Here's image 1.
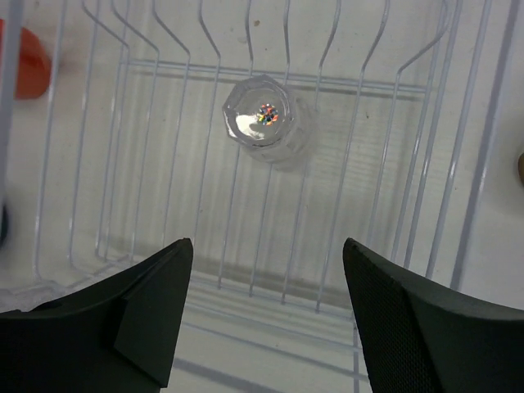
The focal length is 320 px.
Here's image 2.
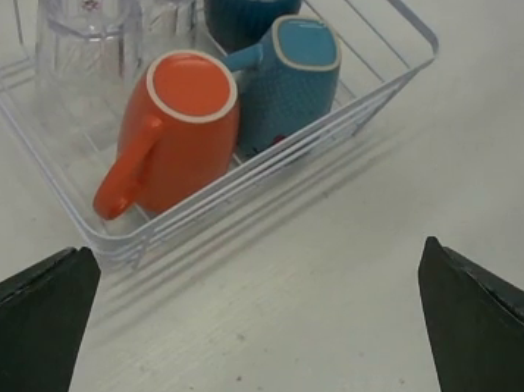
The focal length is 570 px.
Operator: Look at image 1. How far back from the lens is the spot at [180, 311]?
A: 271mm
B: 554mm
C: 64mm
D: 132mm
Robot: D
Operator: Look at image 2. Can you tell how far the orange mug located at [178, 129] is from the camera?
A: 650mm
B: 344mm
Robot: B
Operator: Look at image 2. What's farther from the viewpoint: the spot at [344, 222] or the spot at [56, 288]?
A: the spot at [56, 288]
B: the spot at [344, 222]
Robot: B
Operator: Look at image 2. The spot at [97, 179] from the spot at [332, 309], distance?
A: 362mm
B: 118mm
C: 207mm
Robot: C
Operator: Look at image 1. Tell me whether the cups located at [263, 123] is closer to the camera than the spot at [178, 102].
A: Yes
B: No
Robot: A
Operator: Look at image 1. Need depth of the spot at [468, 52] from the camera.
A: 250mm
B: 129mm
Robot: A
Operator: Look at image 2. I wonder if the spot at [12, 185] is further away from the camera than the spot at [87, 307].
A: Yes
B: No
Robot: A
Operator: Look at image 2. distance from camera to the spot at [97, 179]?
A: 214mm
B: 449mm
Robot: B
